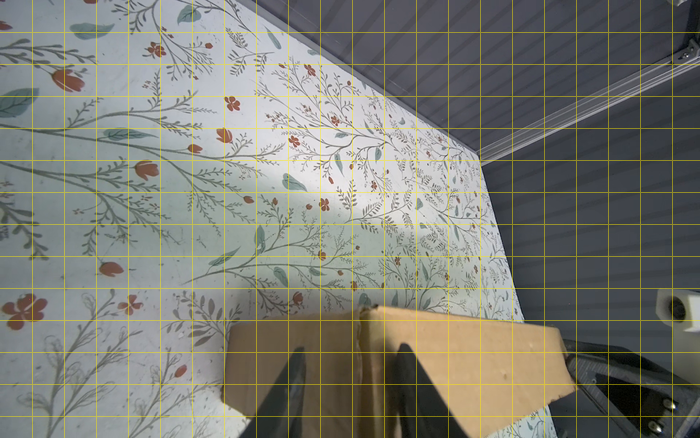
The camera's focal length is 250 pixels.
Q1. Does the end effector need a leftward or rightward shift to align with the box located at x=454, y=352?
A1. right

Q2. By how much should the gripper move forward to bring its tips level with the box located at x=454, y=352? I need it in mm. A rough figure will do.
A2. 15 mm

